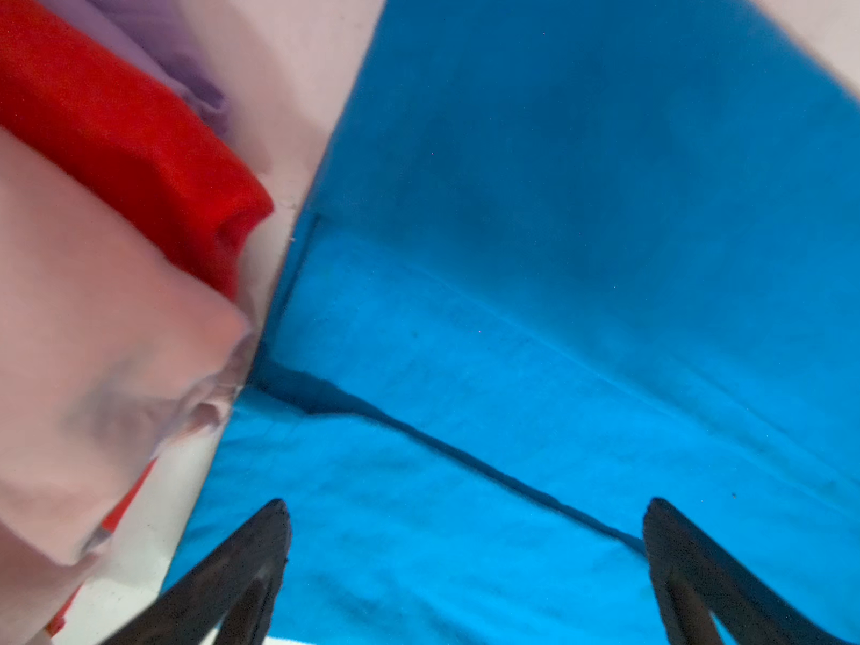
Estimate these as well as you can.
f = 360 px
From the tips of the fingers, how far is it to the pale pink t-shirt located at <59, 335>?
9.2 cm
